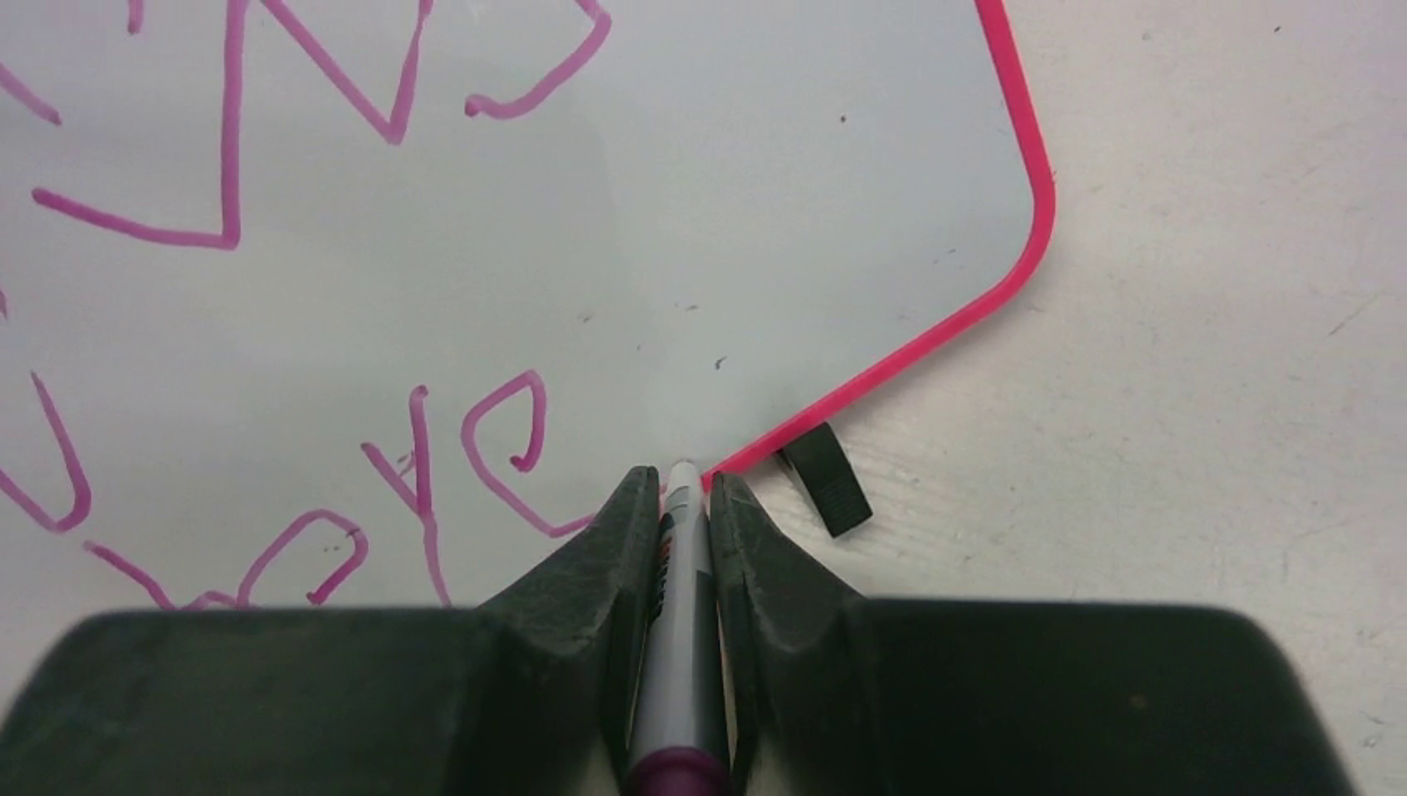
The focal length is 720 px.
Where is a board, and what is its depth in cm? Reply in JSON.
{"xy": [747, 218], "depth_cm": 17.1}
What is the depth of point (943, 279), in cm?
18.8
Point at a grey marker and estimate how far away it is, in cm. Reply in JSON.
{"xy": [677, 630], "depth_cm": 9.2}
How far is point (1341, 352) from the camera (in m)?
0.19
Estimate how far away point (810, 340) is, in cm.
18.7
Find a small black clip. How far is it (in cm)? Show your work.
Position in the image: (823, 478)
Edge pixels: (805, 494), (851, 468)
Apparent size = √((851 - 805)² + (494 - 468)²) = 53 px
Real size ≈ 1.4 cm
Depth = focal length · real size / apparent size = 720 · 1.4 / 53 = 19.0 cm
